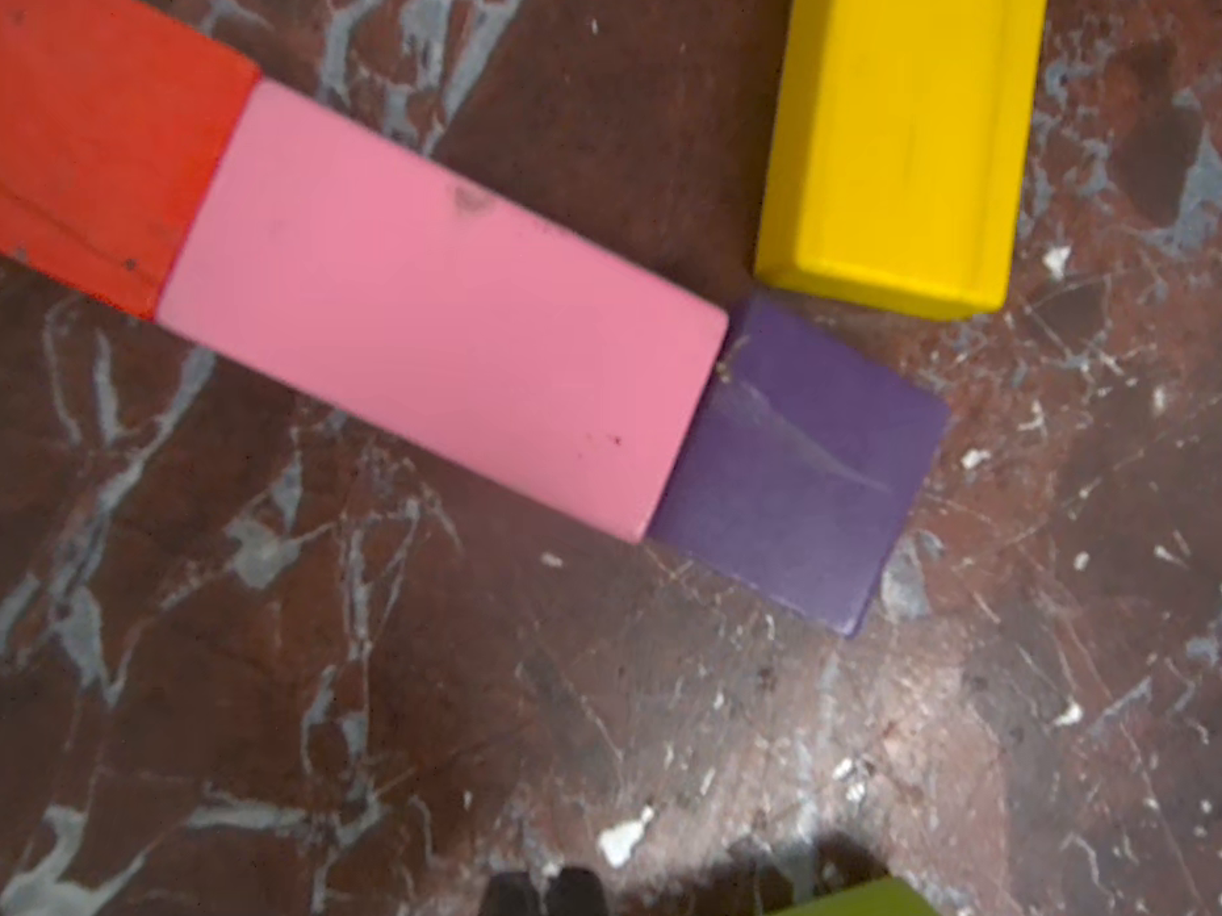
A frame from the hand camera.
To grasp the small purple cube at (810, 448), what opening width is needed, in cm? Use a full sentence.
The width across the small purple cube at (810, 448) works out to 2.9 cm.
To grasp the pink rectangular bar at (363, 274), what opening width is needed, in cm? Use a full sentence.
The width across the pink rectangular bar at (363, 274) works out to 2.8 cm.
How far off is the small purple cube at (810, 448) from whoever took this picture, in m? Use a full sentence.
The camera sees the small purple cube at (810, 448) at a depth of 0.107 m.
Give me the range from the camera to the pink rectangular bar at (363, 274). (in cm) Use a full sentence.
Along the camera's viewing axis, the pink rectangular bar at (363, 274) is 10.0 cm out.
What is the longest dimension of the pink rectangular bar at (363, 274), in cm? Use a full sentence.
The length of the pink rectangular bar at (363, 274) is about 6.0 cm.
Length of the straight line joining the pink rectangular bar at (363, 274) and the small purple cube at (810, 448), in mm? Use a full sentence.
distance from the pink rectangular bar at (363, 274) to the small purple cube at (810, 448) is roughly 56 mm
